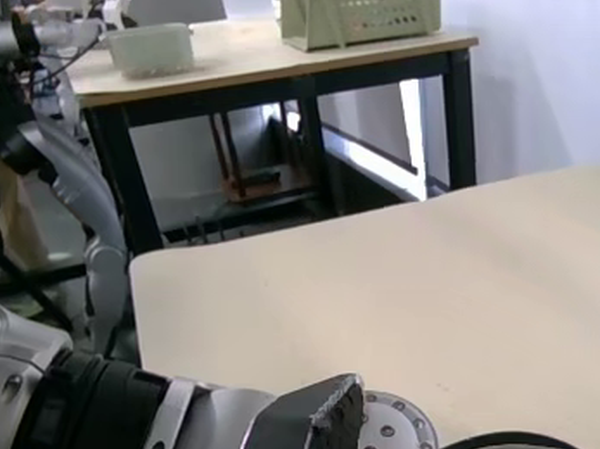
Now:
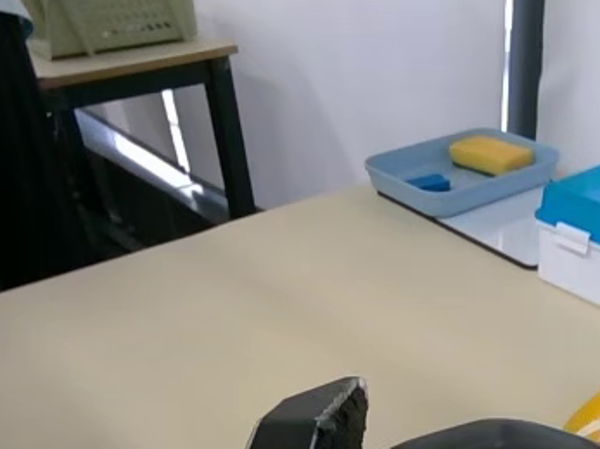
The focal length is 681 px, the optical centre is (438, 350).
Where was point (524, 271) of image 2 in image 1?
out of view
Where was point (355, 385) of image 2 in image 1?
on the gripper
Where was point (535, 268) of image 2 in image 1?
out of view
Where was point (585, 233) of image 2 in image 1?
out of view
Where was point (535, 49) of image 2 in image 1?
out of view
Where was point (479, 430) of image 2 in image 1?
on the gripper
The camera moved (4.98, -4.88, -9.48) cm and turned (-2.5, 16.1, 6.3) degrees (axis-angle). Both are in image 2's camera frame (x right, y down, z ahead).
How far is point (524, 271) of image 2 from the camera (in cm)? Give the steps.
Match in image 1: out of view, so can't triangulate
Depth by eye ≈ 71.7 cm
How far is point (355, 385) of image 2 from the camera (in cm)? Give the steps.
Match in image 1: it moves with the camera, so can't triangulate
Depth by eye ≈ 9.0 cm
